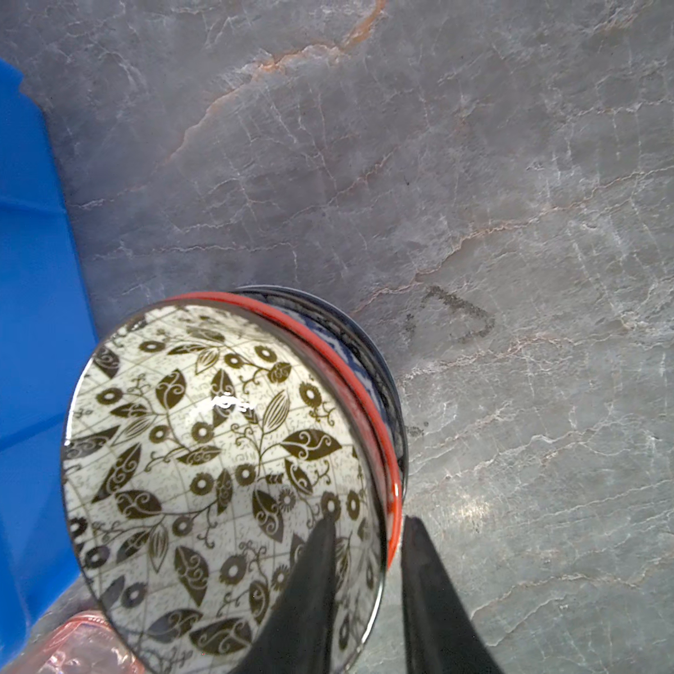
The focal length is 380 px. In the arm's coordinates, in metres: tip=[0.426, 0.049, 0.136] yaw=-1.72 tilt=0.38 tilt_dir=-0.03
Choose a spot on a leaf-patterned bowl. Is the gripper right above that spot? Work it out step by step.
Leaf-patterned bowl: pixel (228, 438)
Spot straight below the gripper: (365, 518)
Gap right in the picture ≈ -0.062 m
Gap up in the picture ≈ -0.003 m
Picture right, in the arm's axes = (cos(yaw), sin(yaw)) = (cos(-1.72), sin(-1.72)) = (-0.149, -0.989)
Picture up, in the arm's axes = (-sin(yaw), cos(yaw)) = (0.989, -0.149)
Move = gap right × picture right + gap up × picture up = -0.062 × (-0.149, -0.989) + (-0.003) × (0.989, -0.149) = (0.006, 0.062) m
Goal = tip + move = (0.426, 0.049) + (0.006, 0.062) = (0.432, 0.111) m
Distance to move = √(0.006² + 0.062²) = 0.062 m
Lined up (within 0.02 m)? 0.062 ≥ 0.02, so no
